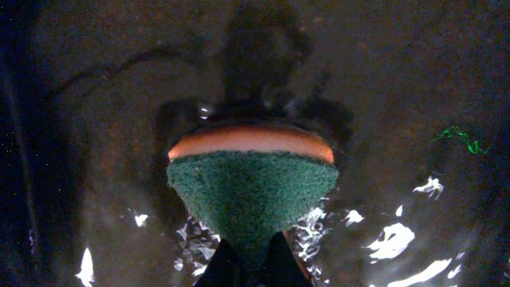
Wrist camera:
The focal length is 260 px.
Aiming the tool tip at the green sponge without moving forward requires 0.1 centimetres to the left and 2.7 centimetres up.
